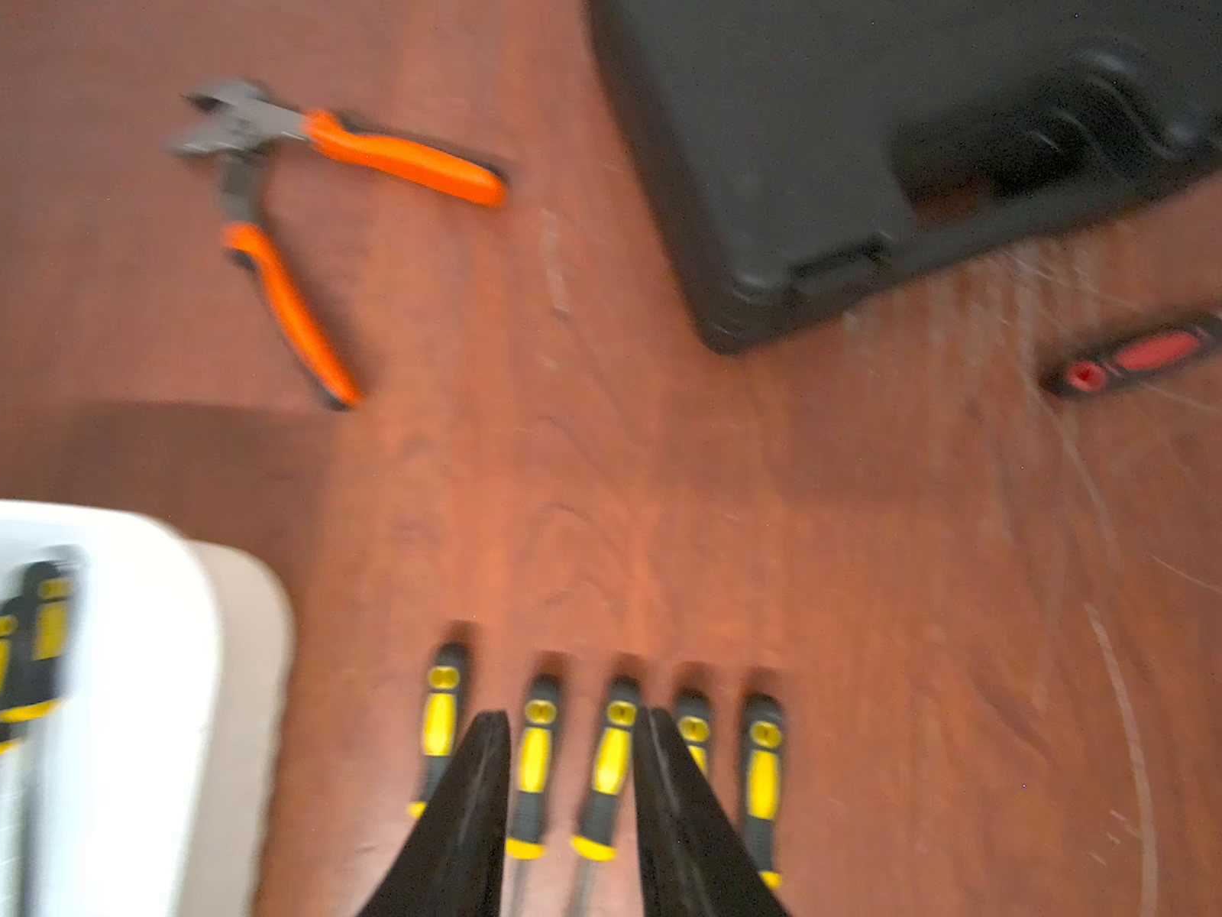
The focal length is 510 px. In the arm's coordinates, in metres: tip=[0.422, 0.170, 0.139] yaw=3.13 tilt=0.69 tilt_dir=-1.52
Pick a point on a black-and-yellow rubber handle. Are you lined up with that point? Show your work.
Black-and-yellow rubber handle: at (622, 698)
Going straight down, the gripper lands at: (600, 653)
Gap right in the picture ≈ 0.008 m
Gap up in the picture ≈ -0.014 m
Picture right, in the arm's axes = (cos(yaw), sin(yaw)) = (cos(3.13), sin(3.13)) = (-1.000, 0.012)
Picture up, in the arm's axes = (-sin(yaw), cos(yaw)) = (-0.012, -1.000)
Move = gap right × picture right + gap up × picture up = 0.008 × (-1.000, 0.012) + (-0.014) × (-0.012, -1.000) = (-0.008, 0.014) m
Goal = tip + move = (0.422, 0.170) + (-0.008, 0.014) = (0.414, 0.184) m
Length of the move = √((-0.008)² + 0.014²) = 0.016 m
Lined up (within 0.02 m)? 0.016 < 0.02, so yes
